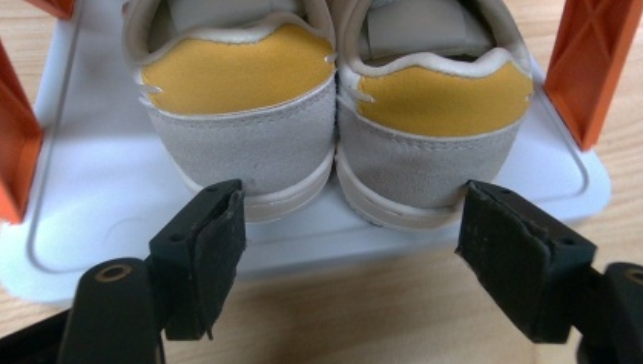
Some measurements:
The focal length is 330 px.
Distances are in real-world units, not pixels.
(1) Straight-line distance, point (x=384, y=192) to point (x=588, y=197)?
Solution: ~10.5 cm
(2) Less than 15 cm between the lens and point (x=269, y=158)?
Solution: yes
(3) Tell me the distance from the viewpoint to point (x=510, y=229).
Solution: About 7.6 cm from the camera.
(4) Say whether point (x=588, y=197) is located less than 6 cm from the camera that shot this.
Solution: no
(5) What's the depth of point (x=455, y=88) in this frame?
Solution: Looks like 7.6 cm.
